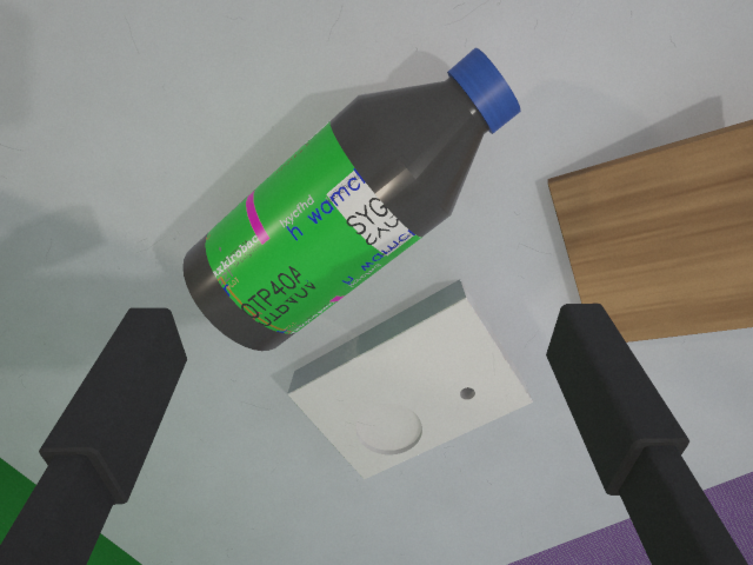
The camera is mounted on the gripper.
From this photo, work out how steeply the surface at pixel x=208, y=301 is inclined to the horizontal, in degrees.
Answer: 20°
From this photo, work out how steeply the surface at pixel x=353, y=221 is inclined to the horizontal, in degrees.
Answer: 2°
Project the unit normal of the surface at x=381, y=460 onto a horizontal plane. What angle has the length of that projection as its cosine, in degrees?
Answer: 89°
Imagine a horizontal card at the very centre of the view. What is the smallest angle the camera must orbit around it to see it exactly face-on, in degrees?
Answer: 25°
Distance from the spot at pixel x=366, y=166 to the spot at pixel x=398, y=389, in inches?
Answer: 5 inches
